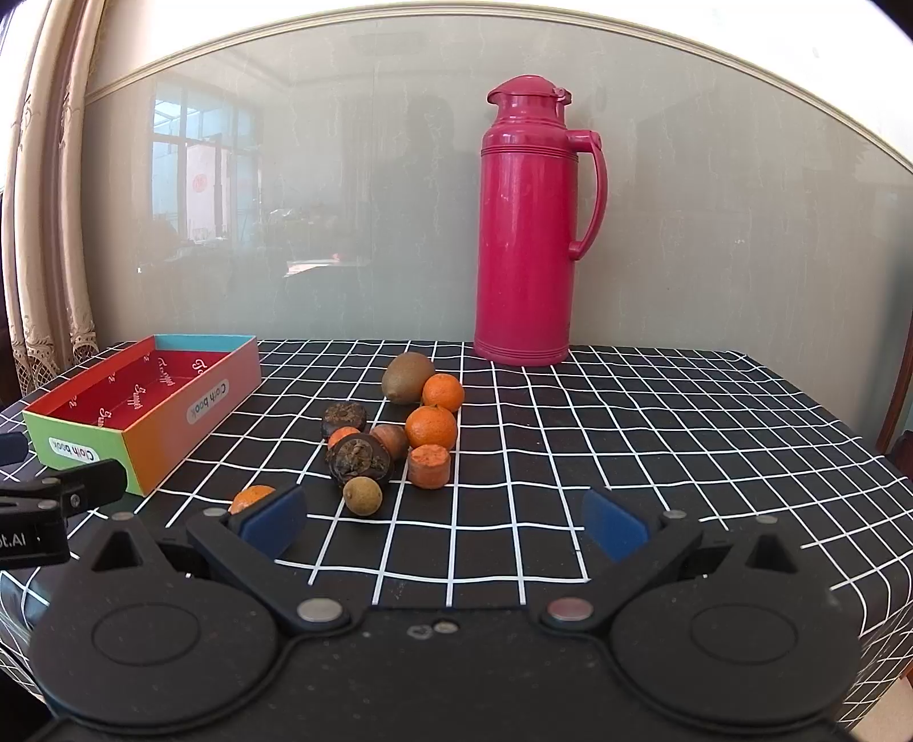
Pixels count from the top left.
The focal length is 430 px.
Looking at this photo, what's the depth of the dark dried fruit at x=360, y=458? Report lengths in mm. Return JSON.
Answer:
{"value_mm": 284}
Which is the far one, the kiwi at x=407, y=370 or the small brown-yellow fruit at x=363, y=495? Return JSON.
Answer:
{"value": "kiwi"}
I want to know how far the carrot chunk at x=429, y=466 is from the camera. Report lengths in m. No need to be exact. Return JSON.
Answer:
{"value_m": 0.29}
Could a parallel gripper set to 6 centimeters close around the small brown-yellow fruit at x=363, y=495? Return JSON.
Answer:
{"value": true}
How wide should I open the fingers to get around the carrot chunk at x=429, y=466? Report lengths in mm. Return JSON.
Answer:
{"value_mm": 30}
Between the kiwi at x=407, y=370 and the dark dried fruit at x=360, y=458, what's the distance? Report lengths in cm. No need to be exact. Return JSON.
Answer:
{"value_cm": 14}
